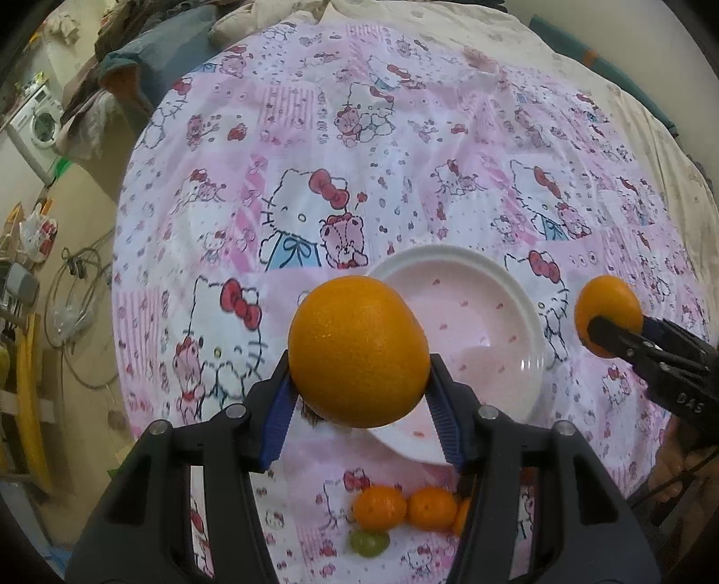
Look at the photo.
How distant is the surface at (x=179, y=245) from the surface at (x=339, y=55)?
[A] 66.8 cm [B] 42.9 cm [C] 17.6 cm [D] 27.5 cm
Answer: [B] 42.9 cm
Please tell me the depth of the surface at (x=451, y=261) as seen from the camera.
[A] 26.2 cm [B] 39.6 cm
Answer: [A] 26.2 cm
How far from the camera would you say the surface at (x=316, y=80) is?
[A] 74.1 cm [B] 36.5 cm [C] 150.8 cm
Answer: [B] 36.5 cm
